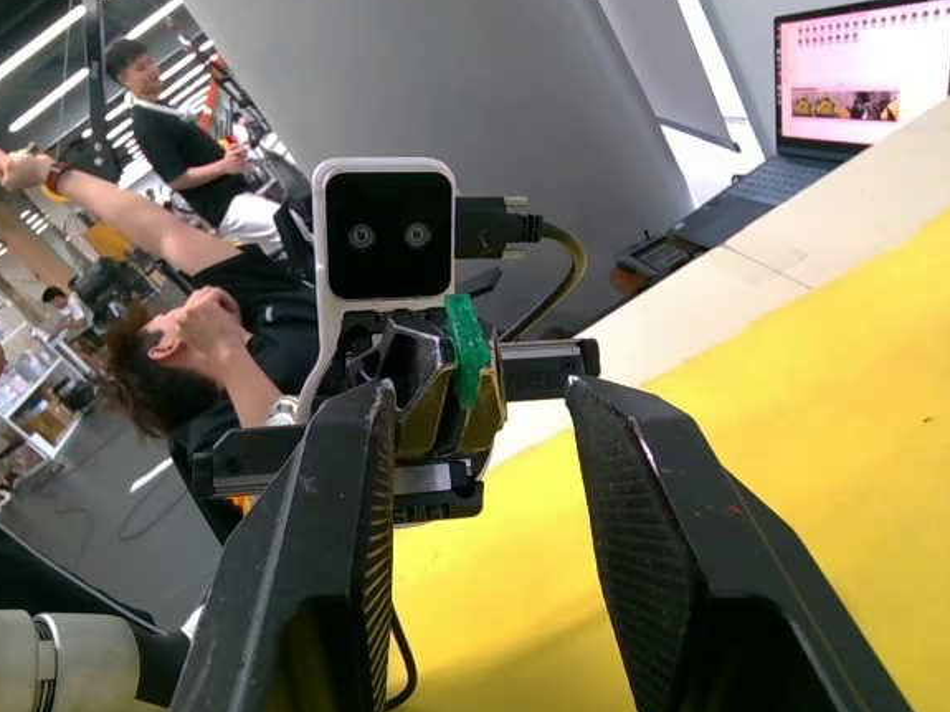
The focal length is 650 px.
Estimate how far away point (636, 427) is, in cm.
7.5
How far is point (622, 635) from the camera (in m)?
0.08
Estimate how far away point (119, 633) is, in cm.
34.6
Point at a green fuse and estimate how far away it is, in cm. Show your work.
Position in the image: (463, 326)
Edges: (462, 295), (477, 403)
Size in the image = sqrt((477 - 462)^2 + (403 - 295)^2) = 109 px
Physical size ≈ 2.1 cm
Depth = focal length * physical size / size in the image = 650 * 2.1 / 109 = 12.5 cm
